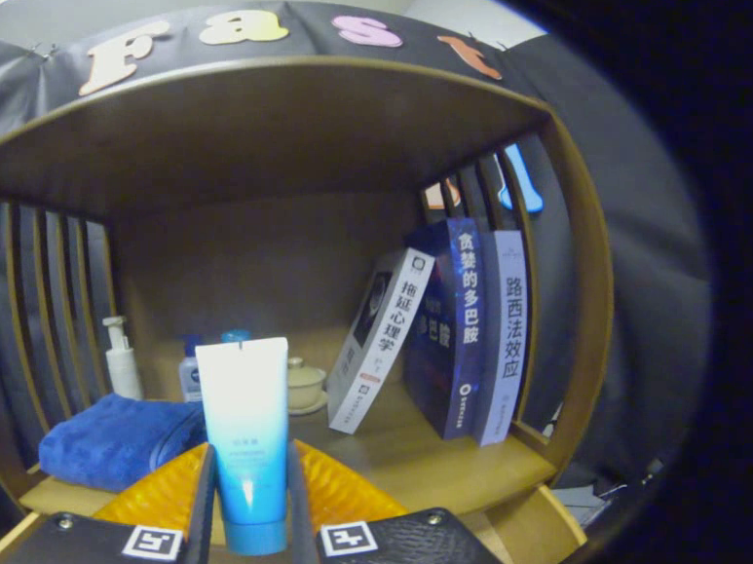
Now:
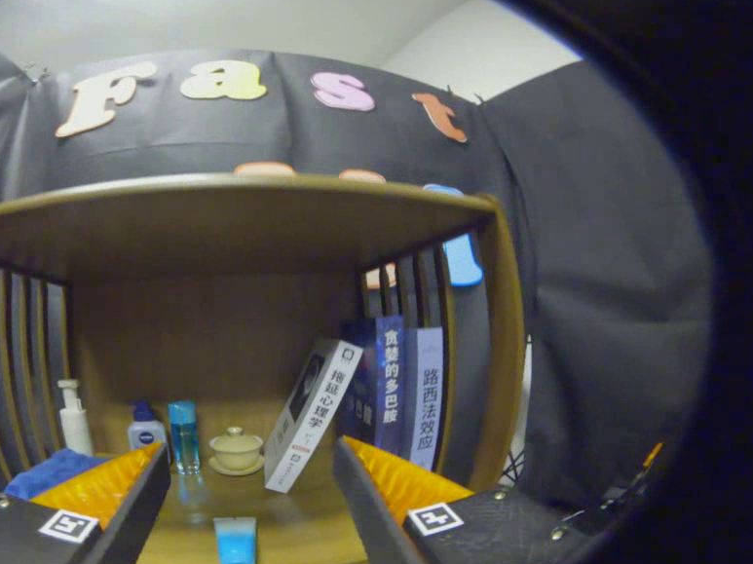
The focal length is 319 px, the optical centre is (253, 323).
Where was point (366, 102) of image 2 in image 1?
[393, 40]
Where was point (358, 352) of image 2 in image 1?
[430, 261]
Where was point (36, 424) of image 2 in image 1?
[80, 371]
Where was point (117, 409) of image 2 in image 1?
[167, 347]
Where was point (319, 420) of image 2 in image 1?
[389, 342]
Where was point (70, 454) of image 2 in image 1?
[117, 399]
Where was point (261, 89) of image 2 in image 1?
[283, 31]
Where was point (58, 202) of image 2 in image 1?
[87, 105]
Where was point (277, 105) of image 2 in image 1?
[302, 43]
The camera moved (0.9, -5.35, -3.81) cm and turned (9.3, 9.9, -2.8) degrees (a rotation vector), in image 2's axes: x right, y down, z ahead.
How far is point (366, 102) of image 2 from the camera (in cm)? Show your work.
Match in image 1: (393, 40)
Lens distortion: too large to triangulate
Estimated depth ≈ 66.8 cm
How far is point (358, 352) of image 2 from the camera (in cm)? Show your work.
Match in image 1: (430, 261)
Lens distortion: too large to triangulate
Estimated depth ≈ 37.4 cm
